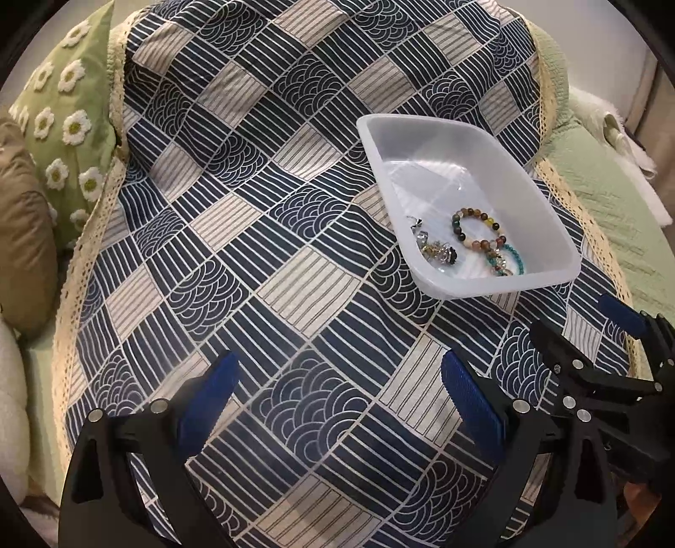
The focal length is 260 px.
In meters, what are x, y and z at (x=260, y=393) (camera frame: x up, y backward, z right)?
(-0.091, -0.187, -0.060)

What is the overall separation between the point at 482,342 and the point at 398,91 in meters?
0.33

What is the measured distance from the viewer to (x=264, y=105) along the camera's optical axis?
0.920 ft

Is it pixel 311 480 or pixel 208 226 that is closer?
pixel 311 480

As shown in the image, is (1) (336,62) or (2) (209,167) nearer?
(1) (336,62)

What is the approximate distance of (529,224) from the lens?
0.799 ft

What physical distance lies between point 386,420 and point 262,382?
0.335 ft

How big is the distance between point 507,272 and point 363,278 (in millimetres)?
167

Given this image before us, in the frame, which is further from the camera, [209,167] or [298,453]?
[209,167]

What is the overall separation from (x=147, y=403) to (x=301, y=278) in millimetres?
196

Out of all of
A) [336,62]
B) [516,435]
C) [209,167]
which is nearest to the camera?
[516,435]

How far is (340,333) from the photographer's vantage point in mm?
215

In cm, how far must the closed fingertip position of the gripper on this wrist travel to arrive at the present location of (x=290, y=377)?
8.5

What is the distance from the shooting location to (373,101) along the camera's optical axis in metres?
0.29

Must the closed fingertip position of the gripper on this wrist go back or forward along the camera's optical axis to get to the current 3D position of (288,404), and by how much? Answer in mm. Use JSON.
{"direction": "forward", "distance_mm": 53}

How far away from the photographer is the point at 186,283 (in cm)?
24.0

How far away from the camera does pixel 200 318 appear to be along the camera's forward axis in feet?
0.72

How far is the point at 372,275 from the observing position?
0.24 m

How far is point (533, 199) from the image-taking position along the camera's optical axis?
234mm

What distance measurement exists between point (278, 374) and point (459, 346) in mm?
157

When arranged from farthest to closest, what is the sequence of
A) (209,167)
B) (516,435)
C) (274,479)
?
(209,167)
(274,479)
(516,435)

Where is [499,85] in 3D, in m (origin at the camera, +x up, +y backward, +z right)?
(0.310, -0.262, 0.259)

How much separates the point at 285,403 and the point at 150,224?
0.996ft

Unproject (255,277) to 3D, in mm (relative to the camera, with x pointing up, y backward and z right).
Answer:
(3, -245, -79)

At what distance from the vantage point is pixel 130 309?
0.721 ft

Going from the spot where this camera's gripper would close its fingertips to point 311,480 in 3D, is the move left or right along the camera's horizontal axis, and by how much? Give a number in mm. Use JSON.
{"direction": "left", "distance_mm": 19}

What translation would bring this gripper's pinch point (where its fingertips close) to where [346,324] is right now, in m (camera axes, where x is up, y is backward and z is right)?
(-0.003, -0.089, 0.009)
